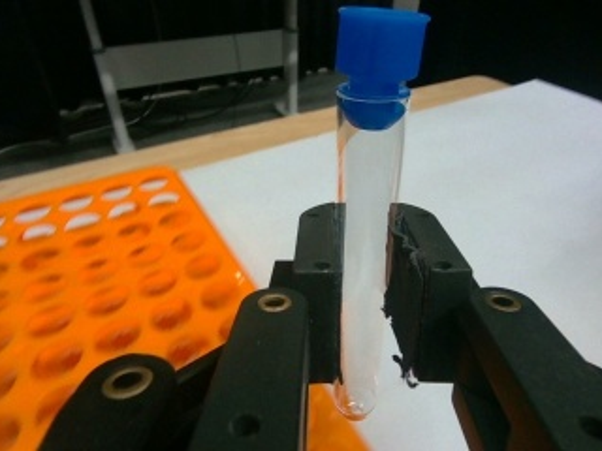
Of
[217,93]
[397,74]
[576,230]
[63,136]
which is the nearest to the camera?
[397,74]

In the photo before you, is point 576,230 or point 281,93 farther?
point 281,93

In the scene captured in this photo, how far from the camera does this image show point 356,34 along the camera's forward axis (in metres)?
0.060

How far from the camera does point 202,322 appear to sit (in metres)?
0.180

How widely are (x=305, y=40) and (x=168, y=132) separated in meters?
0.979

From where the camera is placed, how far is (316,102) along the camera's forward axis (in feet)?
6.977

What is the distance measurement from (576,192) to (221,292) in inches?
13.23

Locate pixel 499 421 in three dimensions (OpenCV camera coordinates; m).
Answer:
(0.032, 0.031, 0.063)

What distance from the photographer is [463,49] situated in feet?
4.150

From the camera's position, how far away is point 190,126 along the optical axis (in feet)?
6.141

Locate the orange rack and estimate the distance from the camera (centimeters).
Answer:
[68, 282], 19.9 centimeters

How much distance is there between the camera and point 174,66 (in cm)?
161.6

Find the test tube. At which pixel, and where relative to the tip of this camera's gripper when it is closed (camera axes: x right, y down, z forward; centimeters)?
(369, 235), offset (-0.4, -0.6, -3.6)

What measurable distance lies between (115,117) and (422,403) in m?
1.638

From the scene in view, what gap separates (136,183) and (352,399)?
0.714 ft

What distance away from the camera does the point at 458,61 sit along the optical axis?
1299mm

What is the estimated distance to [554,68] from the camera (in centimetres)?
99.9

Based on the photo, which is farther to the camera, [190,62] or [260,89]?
[260,89]

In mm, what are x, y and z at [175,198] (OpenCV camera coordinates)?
(-78, -17, 260)
